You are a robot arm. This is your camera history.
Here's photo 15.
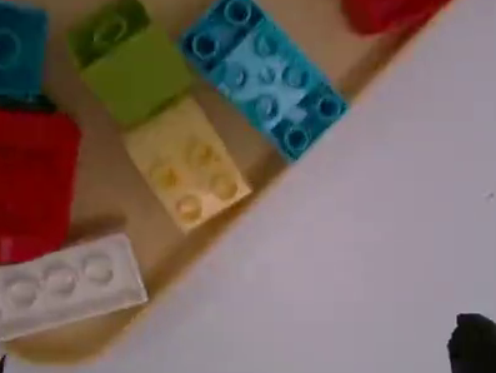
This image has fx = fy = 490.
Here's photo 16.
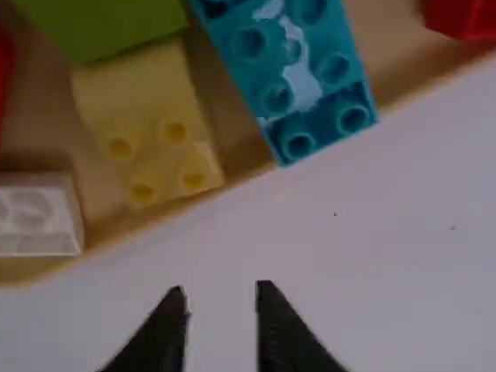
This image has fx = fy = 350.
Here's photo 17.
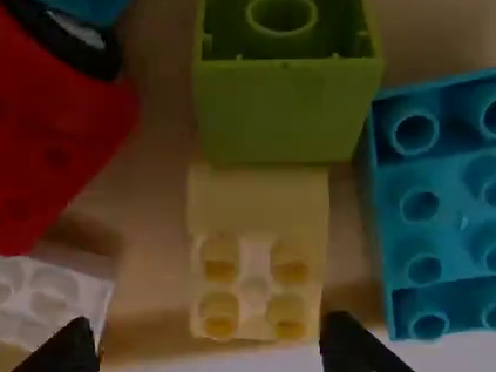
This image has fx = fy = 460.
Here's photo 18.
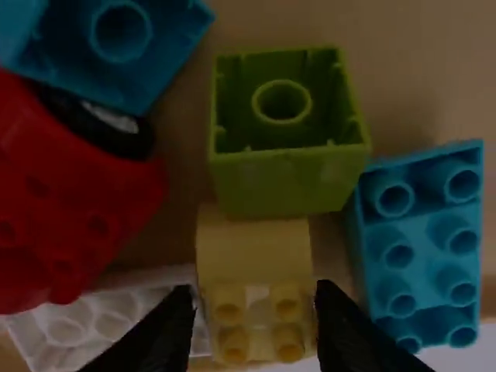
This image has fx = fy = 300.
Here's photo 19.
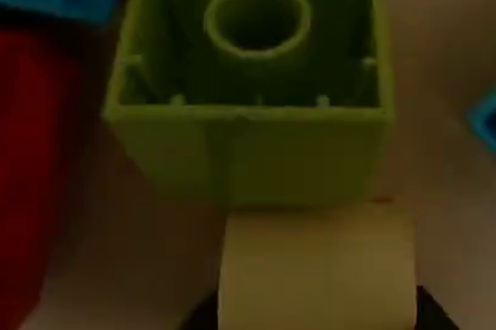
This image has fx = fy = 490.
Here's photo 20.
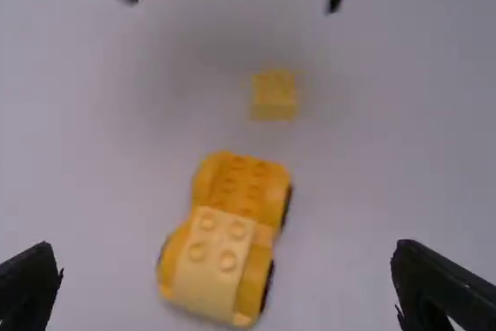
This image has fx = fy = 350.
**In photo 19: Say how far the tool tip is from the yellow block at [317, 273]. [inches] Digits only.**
1

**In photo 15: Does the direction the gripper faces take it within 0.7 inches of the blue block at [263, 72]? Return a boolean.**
False

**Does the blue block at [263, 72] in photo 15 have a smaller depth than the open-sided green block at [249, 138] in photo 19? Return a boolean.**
False

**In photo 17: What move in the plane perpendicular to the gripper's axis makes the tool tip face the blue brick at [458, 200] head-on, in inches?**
right 2; up 1

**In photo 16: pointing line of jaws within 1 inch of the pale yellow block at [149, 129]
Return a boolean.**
False

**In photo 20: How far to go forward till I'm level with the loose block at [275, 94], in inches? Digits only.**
7

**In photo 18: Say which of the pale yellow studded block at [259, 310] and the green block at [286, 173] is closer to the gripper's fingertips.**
pale yellow studded block

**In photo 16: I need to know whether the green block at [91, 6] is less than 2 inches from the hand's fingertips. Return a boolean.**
False

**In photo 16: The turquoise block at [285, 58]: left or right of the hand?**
right

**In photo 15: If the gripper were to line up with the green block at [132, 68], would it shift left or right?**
left

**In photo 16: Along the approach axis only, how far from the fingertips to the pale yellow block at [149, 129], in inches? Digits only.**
1

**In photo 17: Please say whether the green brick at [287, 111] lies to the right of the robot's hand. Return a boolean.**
True

